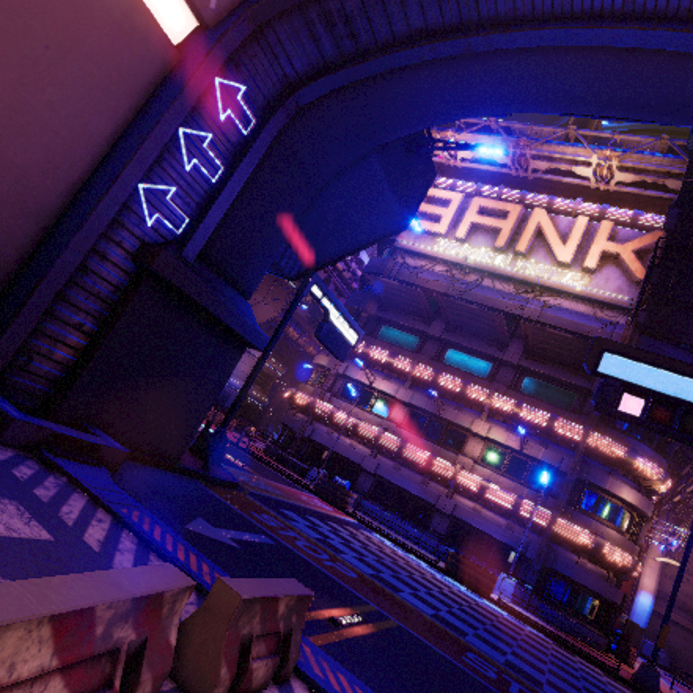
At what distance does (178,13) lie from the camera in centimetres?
995

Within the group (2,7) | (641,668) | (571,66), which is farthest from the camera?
(641,668)

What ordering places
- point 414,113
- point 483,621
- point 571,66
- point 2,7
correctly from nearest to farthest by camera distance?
point 2,7 → point 571,66 → point 414,113 → point 483,621

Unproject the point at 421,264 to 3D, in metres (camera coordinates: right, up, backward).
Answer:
(5.12, 5.65, -33.96)

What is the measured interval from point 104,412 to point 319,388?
2338cm

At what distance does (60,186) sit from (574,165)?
2949 cm

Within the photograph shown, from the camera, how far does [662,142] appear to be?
27.7m

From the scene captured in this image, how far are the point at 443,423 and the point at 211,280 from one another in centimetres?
2166

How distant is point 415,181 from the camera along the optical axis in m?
18.3

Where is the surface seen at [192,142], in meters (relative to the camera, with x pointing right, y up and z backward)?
(-3.24, 4.32, -10.38)

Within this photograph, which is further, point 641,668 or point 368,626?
point 641,668

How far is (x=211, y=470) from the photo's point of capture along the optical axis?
14.6 metres

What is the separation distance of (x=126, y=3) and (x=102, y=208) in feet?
12.1

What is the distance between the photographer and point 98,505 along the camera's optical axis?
7.33 metres

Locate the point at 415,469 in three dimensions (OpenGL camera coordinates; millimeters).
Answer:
(4026, -7050, -29694)

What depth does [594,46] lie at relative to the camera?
407 inches

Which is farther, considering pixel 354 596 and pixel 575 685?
pixel 575 685

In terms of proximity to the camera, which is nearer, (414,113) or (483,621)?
(414,113)

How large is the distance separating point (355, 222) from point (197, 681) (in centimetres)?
1562

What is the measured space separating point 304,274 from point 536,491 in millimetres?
17534

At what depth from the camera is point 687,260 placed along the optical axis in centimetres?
2058

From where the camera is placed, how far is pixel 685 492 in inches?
1299

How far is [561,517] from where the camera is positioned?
2545 centimetres
